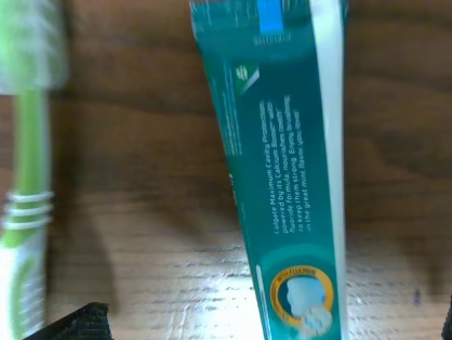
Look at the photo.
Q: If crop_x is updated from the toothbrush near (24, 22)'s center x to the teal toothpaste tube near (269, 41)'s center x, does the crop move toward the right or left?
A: right
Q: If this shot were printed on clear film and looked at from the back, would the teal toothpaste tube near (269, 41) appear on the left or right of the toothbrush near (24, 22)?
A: left
